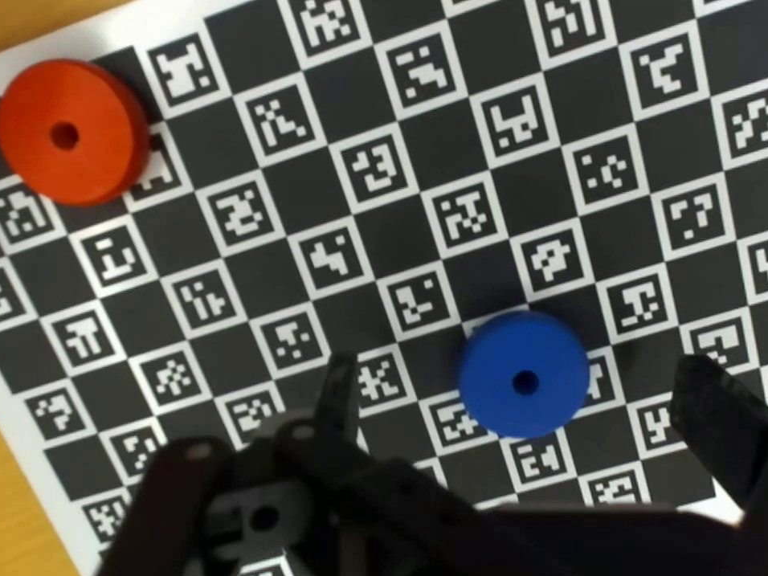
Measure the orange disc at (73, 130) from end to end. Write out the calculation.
Real size ≈ 3.8 cm
Edges: (23, 181), (122, 82)
Apparent size = √((122 - 23)² + (181 - 82)²) = 140 px
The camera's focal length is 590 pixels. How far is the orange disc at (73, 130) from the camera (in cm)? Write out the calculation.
Distance = focal length × real size / apparent size = 590 × 3.8 / 140 = 16.0 cm
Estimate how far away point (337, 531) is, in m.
0.098
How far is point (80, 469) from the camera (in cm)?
19.1
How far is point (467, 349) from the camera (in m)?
0.169
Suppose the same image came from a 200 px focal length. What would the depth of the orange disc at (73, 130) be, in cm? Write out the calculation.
Distance = focal length × real size / apparent size = 200 × 3.8 / 140 = 5.4 cm
